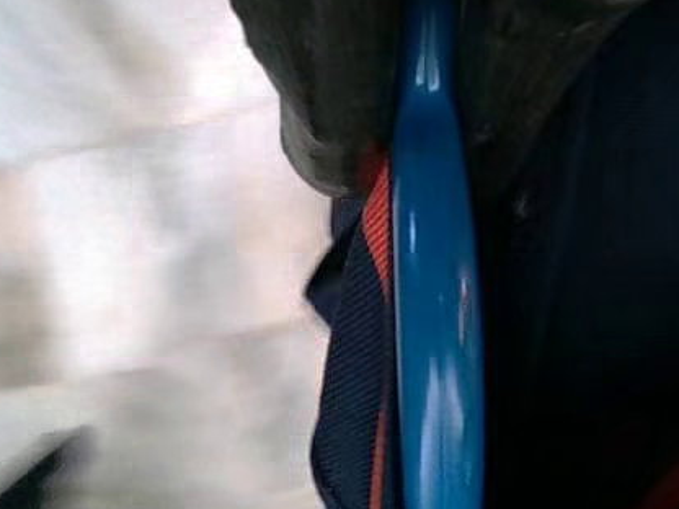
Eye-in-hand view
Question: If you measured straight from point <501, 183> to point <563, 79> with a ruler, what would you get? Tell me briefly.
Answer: From point <501, 183> to point <563, 79> it is 1.4 centimetres.

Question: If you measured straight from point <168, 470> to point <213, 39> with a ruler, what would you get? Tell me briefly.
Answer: From point <168, 470> to point <213, 39> it is 58.8 centimetres.

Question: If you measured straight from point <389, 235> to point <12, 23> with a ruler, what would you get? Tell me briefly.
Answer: From point <389, 235> to point <12, 23> it is 81.5 centimetres.

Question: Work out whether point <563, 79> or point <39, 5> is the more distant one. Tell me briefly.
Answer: Measured from the camera, the farther of point <563, 79> and point <39, 5> is point <39, 5>.

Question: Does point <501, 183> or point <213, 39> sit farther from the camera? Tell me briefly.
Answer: From the camera's viewpoint, the farther of point <501, 183> and point <213, 39> is point <213, 39>.

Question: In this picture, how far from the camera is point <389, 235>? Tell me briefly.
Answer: The depth of point <389, 235> is 6.9 centimetres.

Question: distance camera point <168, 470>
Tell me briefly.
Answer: The depth of point <168, 470> is 93.6 centimetres.

